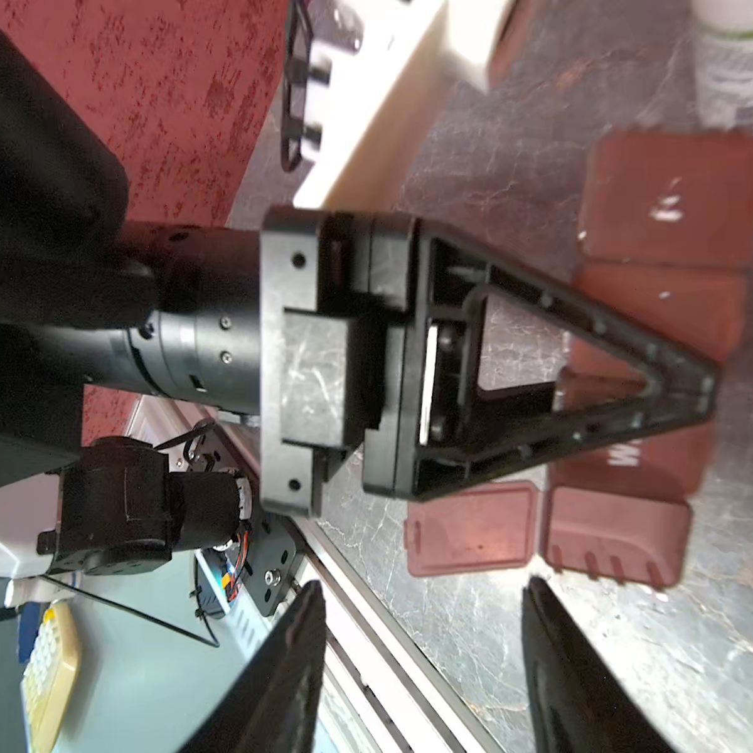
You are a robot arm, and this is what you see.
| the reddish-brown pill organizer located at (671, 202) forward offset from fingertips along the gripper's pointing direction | 0.045 m. |
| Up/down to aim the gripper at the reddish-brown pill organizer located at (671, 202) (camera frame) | Up. |
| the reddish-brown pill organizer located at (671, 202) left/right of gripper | Right. |
